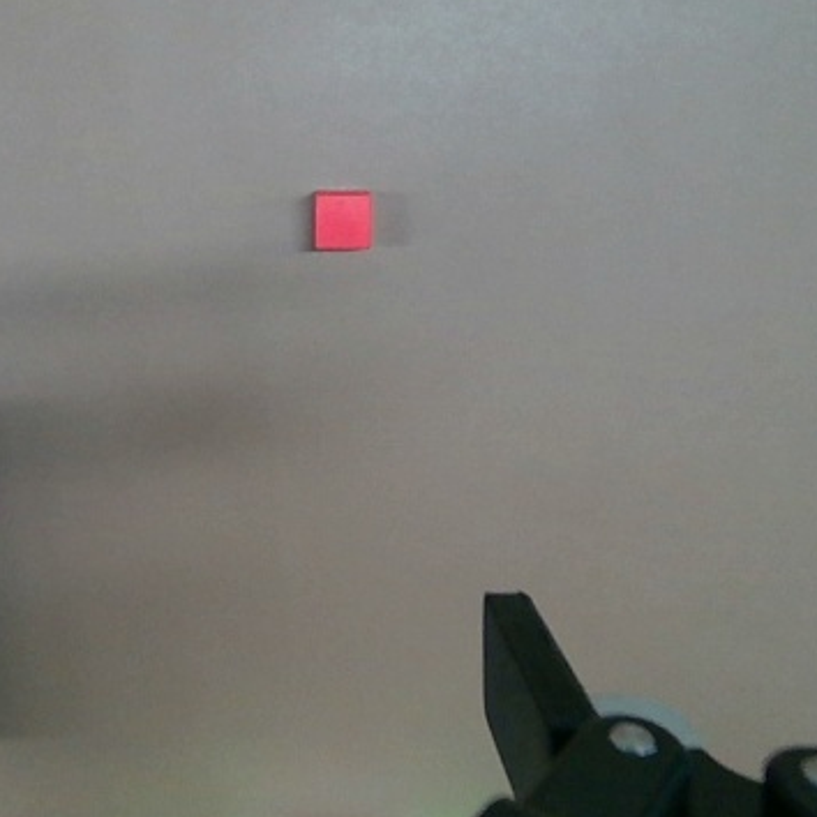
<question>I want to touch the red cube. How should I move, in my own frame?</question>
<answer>Right 0.054 meters, up 0.055 meters, forward 0.409 meters</answer>
